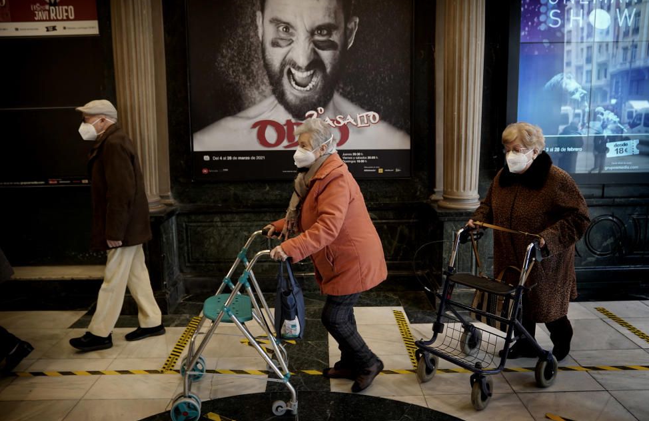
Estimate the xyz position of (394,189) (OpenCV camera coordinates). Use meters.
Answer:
(0.70, -0.21, 5.70)

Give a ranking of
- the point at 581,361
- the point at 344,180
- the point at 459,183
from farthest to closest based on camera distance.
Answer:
the point at 459,183
the point at 581,361
the point at 344,180

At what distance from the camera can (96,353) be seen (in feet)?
14.5

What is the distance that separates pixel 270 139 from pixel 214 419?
113 inches

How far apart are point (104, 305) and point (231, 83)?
2.35 metres

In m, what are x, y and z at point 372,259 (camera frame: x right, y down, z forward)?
(0.30, 0.30, 3.50)

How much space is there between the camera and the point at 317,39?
5.39 m

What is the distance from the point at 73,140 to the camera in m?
5.73

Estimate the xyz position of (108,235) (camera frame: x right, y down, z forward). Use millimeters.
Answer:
(-1602, 183, 4231)

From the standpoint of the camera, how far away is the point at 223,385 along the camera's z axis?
386 centimetres

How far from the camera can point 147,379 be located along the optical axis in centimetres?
395

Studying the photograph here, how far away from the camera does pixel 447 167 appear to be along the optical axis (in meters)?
5.26

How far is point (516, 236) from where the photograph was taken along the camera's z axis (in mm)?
3809

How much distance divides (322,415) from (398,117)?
3054mm

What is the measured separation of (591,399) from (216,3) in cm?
446

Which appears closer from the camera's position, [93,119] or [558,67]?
[93,119]

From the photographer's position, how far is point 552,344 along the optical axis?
4.46 m

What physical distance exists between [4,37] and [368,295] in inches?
172

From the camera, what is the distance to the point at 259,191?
5.65 m

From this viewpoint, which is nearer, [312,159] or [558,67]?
[312,159]

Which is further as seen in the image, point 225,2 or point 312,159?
point 225,2

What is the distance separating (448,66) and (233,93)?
2018 millimetres

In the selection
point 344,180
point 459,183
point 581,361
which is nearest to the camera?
point 344,180
